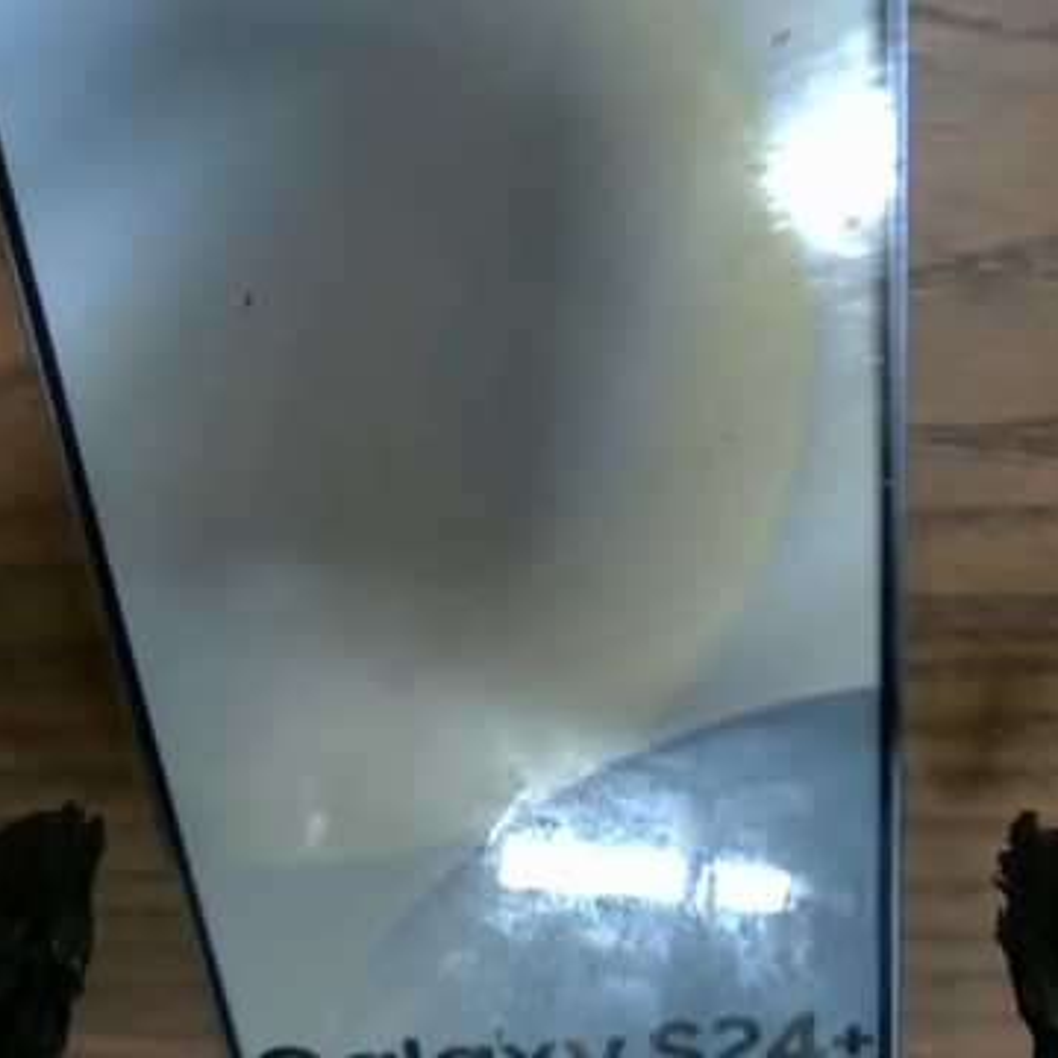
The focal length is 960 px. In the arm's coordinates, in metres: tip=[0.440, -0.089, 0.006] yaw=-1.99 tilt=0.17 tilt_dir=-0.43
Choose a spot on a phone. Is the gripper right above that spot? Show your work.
Phone: at (454, 251)
Going straight down, the gripper lands at: (548, 859)
Gap right in the picture ≈ -0.008 m
Gap up in the picture ≈ 0.059 m
Picture right, in the arm's axes = (cos(yaw), sin(yaw)) = (cos(-1.99), sin(-1.99)) = (-0.407, -0.913)
Picture up, in the arm's axes = (-sin(yaw), cos(yaw)) = (0.913, -0.407)
Move = gap right × picture right + gap up × picture up = -0.008 × (-0.407, -0.913) + 0.059 × (0.913, -0.407) = (0.057, -0.017) m
Goal = tip + move = (0.440, -0.089) + (0.057, -0.017) = (0.497, -0.106) m
Distance to move = √(0.057² + (-0.017)²) = 0.059 m
Lined up (within 0.02 m)? 0.059 ≥ 0.02, so no
